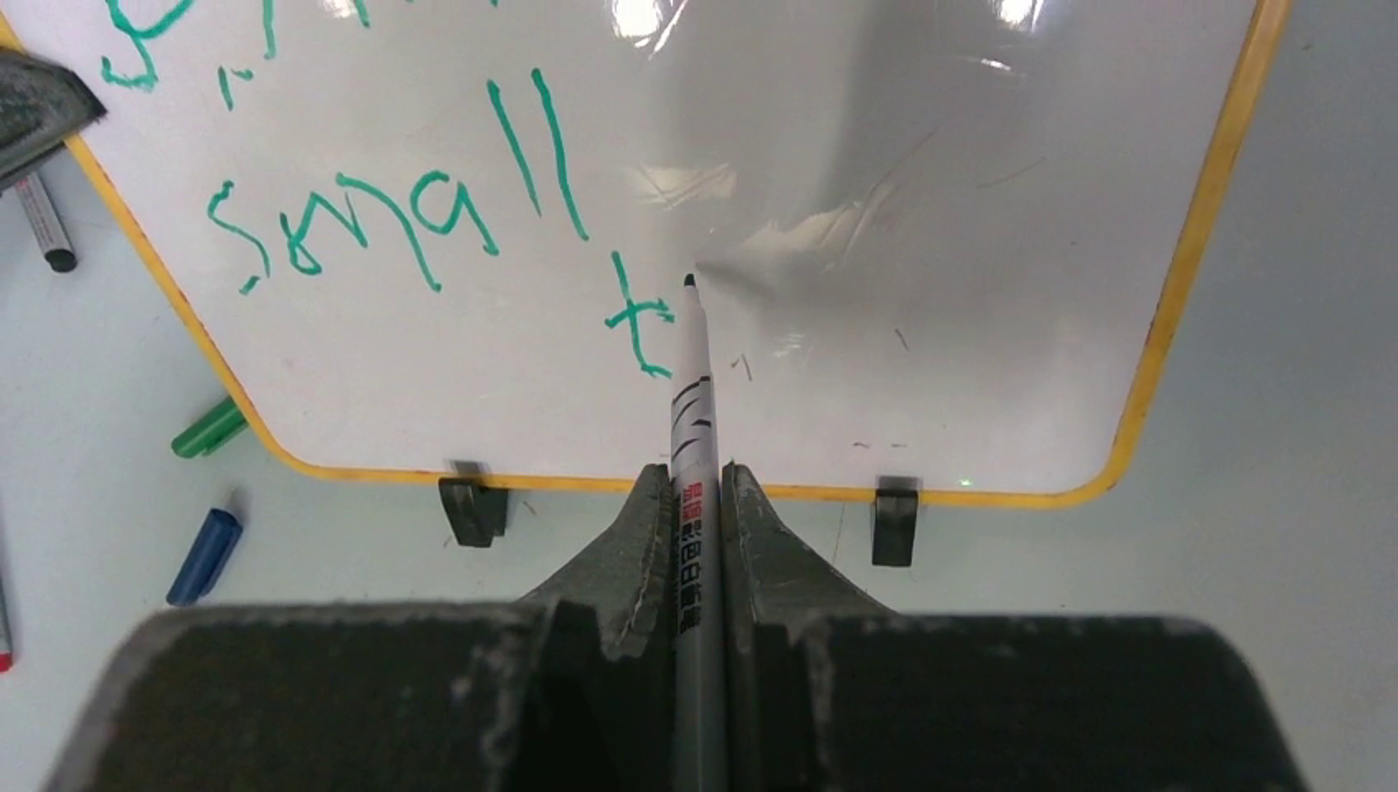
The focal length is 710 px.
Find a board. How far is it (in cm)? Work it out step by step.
Location: (924, 248)
Edge pixels: (142, 254), (1200, 254)
Span in the image = 1200 − 142 = 1058 px
Physical span ≈ 30.9 cm
Distance = focal length × physical span ÷ span in the image = 710 × 30.9 ÷ 1058 = 20.7 cm
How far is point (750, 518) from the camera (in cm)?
10.9
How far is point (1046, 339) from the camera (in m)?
0.201
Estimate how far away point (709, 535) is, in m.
0.114
